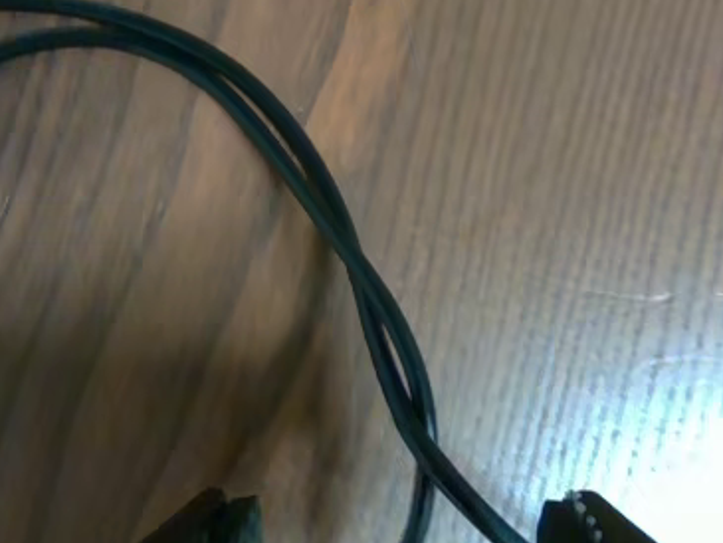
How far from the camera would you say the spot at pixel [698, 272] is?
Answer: Looks like 0.162 meters.
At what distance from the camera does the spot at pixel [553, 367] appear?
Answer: Close to 0.158 meters.
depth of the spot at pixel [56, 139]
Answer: It's about 0.163 meters away.
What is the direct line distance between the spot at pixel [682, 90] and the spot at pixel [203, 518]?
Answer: Close to 0.157 meters.
